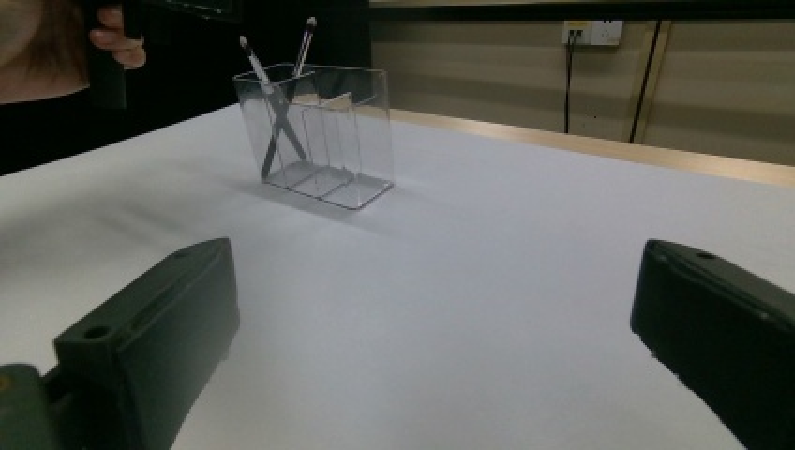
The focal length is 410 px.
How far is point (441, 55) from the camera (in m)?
1.560
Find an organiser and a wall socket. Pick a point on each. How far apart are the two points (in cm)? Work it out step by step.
Organiser: at (315, 115), depth: about 30.7 cm
Wall socket: at (600, 32), depth: about 123.5 cm
Gap in the image plane: about 84.8 cm
Depth gap = 123.5 - 30.7 = 92.8 cm
Total distance = sqrt(gap in the image plane^2 + depth gap^2) = sqrt(84.8^2 + 92.8^2) = 125.7 cm
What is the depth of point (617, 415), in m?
0.172
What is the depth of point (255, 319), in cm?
23.9
